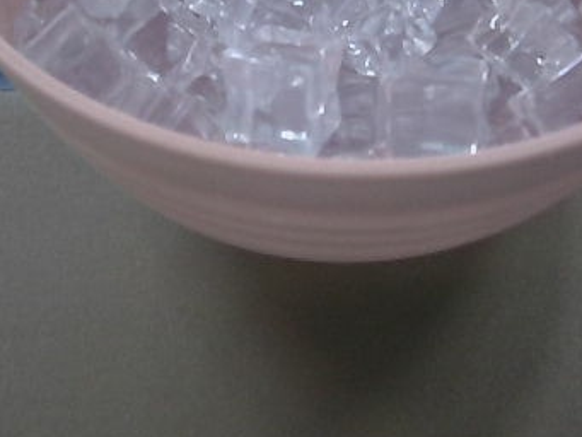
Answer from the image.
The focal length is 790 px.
the spot at (99, 378) z distance from camera - 21.7 cm
line length the spot at (325, 379) to the spot at (340, 337) - 1.3 cm
depth to the spot at (550, 302) - 22.8 cm
the spot at (234, 408) distance from lens - 21.3 cm
